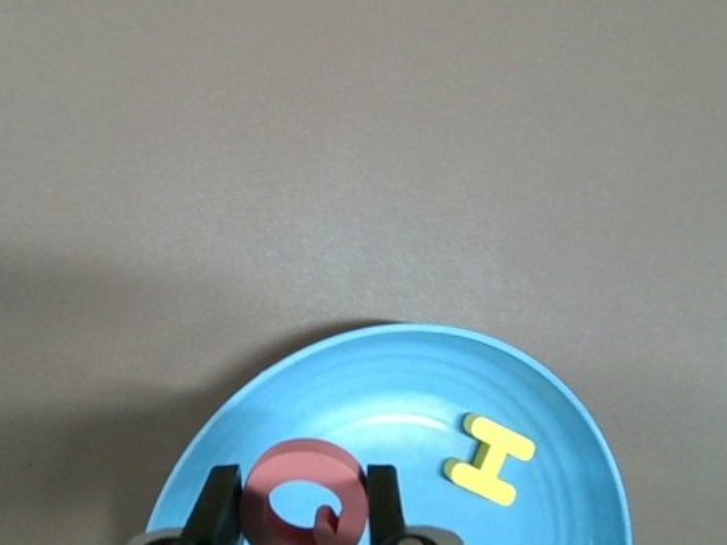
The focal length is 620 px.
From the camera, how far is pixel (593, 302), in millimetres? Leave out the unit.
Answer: 284
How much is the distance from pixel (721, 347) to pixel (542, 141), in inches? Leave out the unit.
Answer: 5.4
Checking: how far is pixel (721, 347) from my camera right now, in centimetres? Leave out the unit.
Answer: 30.4
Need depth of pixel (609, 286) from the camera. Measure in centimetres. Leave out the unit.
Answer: 28.7
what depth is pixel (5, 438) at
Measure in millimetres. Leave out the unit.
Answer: 215
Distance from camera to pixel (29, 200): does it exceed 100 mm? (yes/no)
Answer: Yes
